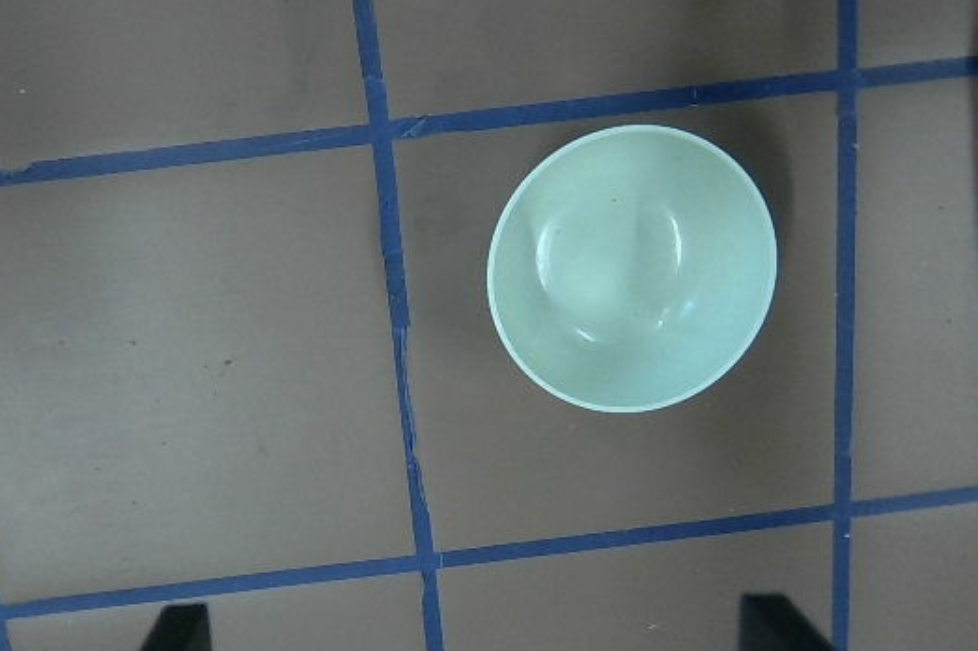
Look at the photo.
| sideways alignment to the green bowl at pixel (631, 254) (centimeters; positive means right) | 10.4 |
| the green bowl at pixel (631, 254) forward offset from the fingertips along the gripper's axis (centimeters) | 29.7 |
